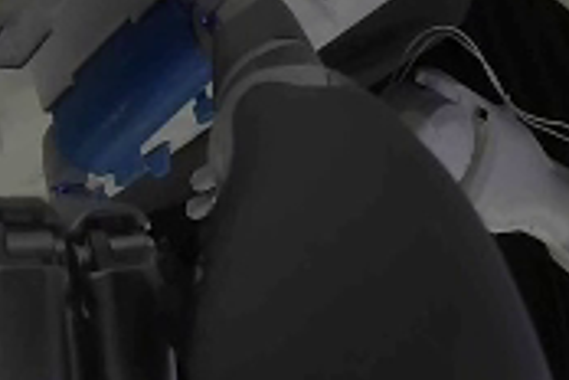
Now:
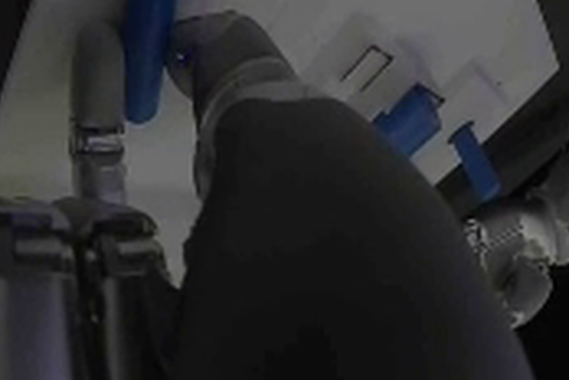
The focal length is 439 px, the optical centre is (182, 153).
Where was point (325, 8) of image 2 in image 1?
out of view
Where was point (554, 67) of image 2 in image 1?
out of view
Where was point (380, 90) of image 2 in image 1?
out of view
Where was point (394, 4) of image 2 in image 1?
out of view
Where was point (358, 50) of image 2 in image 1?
out of view
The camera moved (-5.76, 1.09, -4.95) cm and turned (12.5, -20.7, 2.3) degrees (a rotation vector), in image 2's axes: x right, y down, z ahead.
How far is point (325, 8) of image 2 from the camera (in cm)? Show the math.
In image 1: out of view, so can't triangulate
Estimated depth ≈ 15.3 cm
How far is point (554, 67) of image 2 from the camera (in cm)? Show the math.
In image 1: out of view, so can't triangulate
Estimated depth ≈ 29.1 cm
